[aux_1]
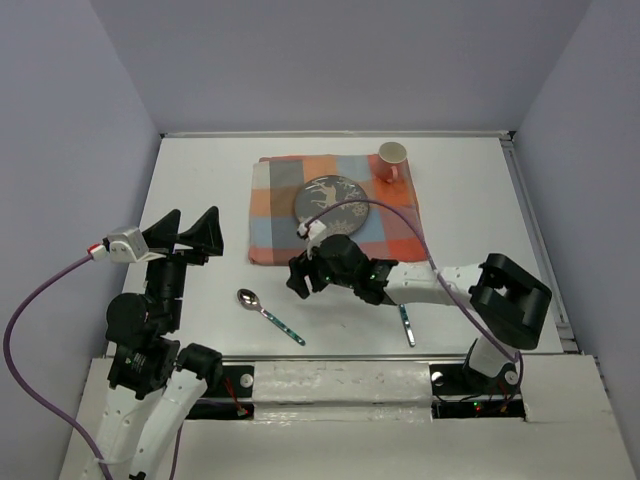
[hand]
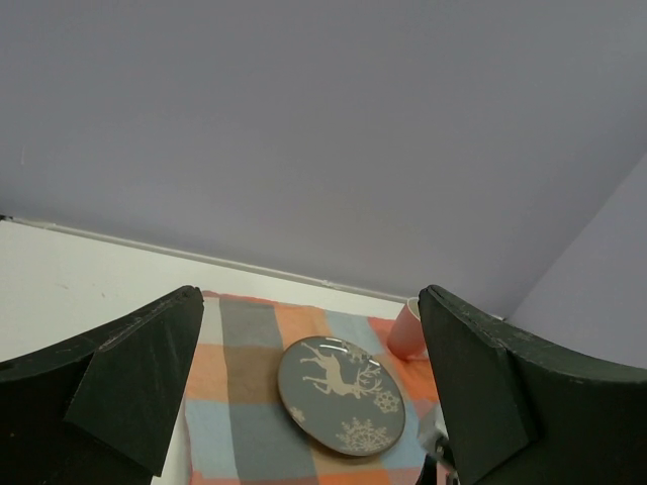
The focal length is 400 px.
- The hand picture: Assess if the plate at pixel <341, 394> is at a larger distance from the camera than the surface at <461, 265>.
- no
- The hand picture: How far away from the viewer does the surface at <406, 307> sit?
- approximately 722 mm
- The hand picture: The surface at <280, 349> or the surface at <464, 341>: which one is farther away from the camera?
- the surface at <280, 349>
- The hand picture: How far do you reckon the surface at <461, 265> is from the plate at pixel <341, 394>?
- approximately 488 mm
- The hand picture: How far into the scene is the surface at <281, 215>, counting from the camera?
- approximately 772 mm
